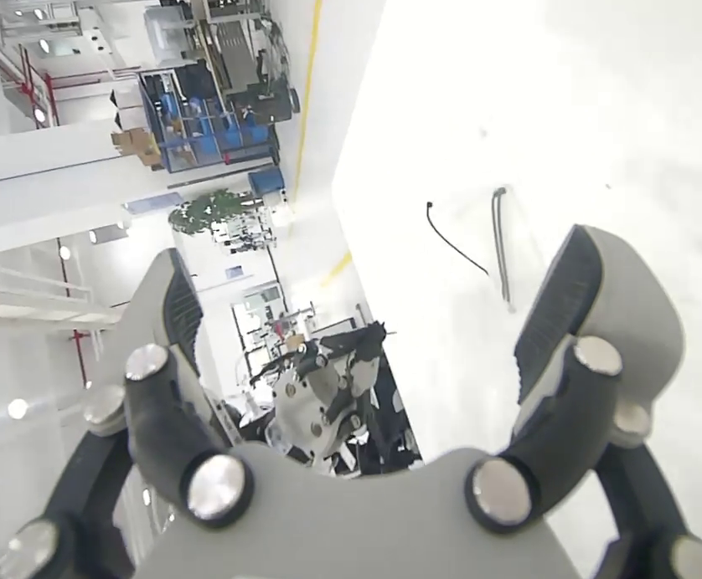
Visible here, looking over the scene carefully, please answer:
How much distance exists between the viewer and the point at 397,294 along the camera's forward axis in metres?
0.57

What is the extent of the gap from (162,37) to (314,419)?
4.62m

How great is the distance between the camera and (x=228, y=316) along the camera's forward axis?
6.04 m

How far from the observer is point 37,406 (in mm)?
5085

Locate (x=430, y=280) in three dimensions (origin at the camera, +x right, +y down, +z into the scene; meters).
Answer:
(0.096, -0.015, 0.450)

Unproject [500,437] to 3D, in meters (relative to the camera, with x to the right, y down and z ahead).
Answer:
(0.155, 0.145, 0.410)

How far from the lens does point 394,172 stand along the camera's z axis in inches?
17.60

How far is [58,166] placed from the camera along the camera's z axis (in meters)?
4.66

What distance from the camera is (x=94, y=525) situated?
77 mm

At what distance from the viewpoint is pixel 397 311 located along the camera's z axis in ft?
1.96

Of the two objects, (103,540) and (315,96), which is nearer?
(103,540)

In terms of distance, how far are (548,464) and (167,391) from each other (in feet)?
0.24

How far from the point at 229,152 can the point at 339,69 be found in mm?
3212

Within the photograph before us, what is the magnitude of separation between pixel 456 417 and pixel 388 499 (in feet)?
1.57

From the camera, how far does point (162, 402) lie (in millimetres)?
79

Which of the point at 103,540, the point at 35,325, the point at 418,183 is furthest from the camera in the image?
the point at 35,325

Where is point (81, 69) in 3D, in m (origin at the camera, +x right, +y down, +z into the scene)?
(-3.780, -3.106, 4.870)

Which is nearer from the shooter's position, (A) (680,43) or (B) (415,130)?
(A) (680,43)

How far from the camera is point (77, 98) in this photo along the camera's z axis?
5.09 meters

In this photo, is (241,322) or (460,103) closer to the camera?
(460,103)

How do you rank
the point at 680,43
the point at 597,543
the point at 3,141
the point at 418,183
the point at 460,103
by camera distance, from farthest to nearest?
the point at 3,141 → the point at 418,183 → the point at 597,543 → the point at 460,103 → the point at 680,43

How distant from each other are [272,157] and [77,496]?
563.6cm

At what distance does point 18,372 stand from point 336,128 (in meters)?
5.12
